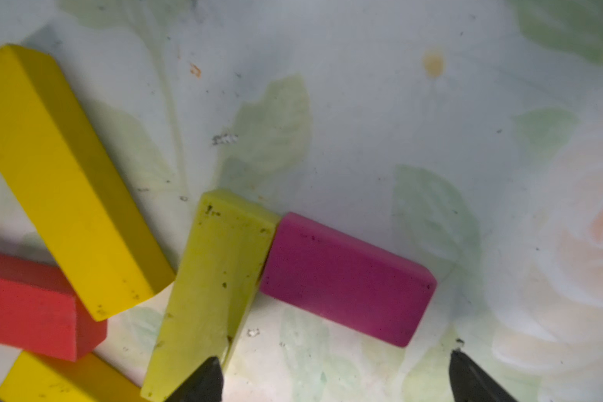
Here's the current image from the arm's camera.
Q1. Camera distance of the magenta block @ (346, 280)? Tell me briefly.
A1. From the viewpoint of this photo, the magenta block @ (346, 280) is 94 millimeters away.

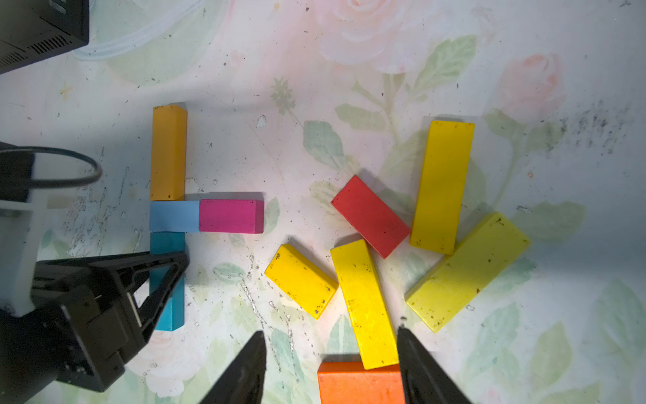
Q2. Camera distance of the short yellow block @ (301, 280)? Tell me briefly.
A2. From the viewpoint of this photo, the short yellow block @ (301, 280) is 190 millimeters away.

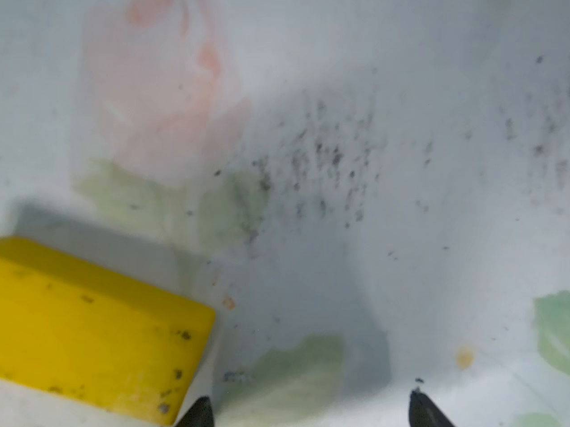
Q3. Camera distance of the short yellow block @ (73, 324)? Tell me briefly.
A3. From the viewpoint of this photo, the short yellow block @ (73, 324) is 75 millimeters away.

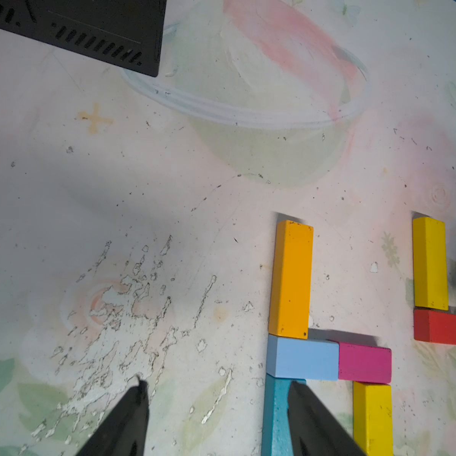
Q4. Camera distance of the teal block @ (275, 418)? Tell me briefly.
A4. From the viewpoint of this photo, the teal block @ (275, 418) is 193 millimeters away.

